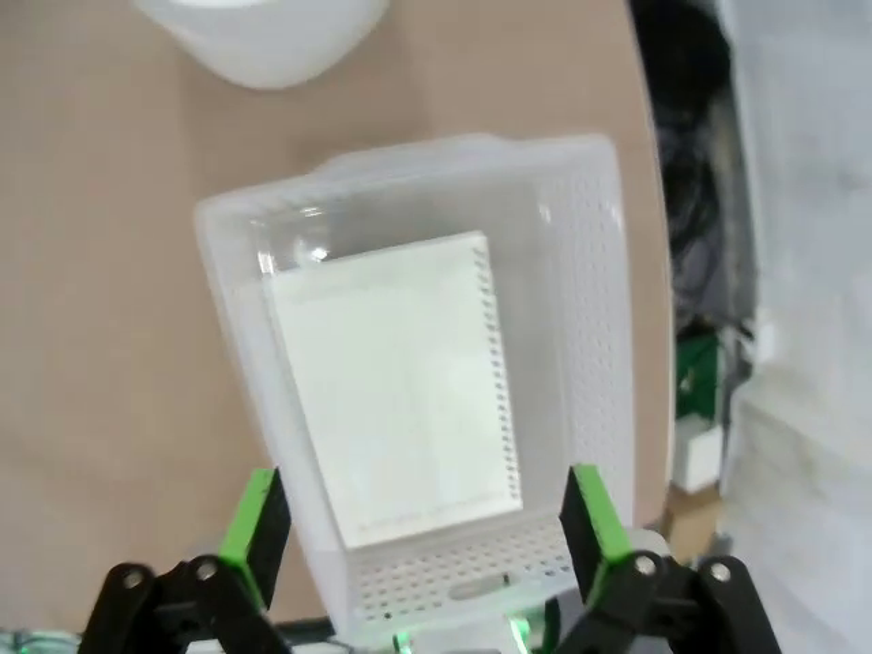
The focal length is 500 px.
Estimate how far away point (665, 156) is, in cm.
120.0
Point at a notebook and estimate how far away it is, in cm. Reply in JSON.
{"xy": [391, 339], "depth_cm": 31.8}
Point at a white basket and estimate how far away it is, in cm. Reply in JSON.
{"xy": [542, 198], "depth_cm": 31.2}
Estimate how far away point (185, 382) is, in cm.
29.7
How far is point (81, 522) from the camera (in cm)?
30.3
